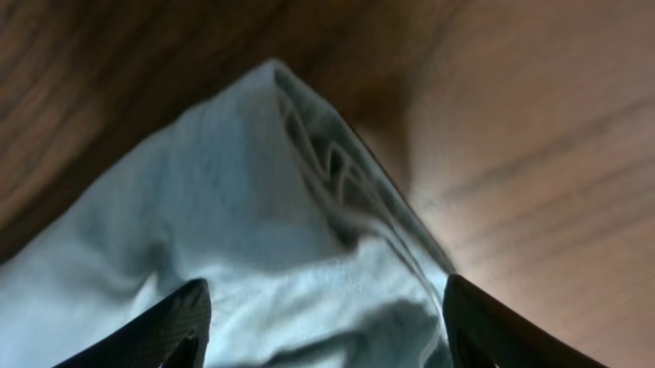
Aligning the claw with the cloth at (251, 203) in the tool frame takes 1.9 centimetres left and 2.9 centimetres up.
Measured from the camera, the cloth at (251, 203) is 8.9 centimetres away.
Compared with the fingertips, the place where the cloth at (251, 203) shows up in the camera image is higher.
